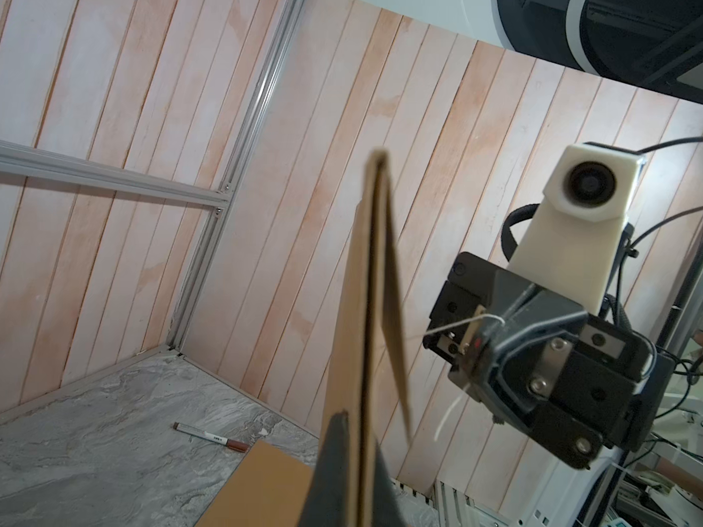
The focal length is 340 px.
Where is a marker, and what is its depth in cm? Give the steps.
Pixel: (233, 444)
Opposite edges: (173, 425), (247, 449)
Size in the image = √((247 - 173)² + (449 - 425)²) = 78 px
True size ≈ 13.9 cm
Distance = focal length · true size / size in the image = 340 · 13.9 / 78 = 60.6 cm
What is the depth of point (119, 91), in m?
0.54
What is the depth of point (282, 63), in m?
0.85
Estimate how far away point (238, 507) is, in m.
0.51
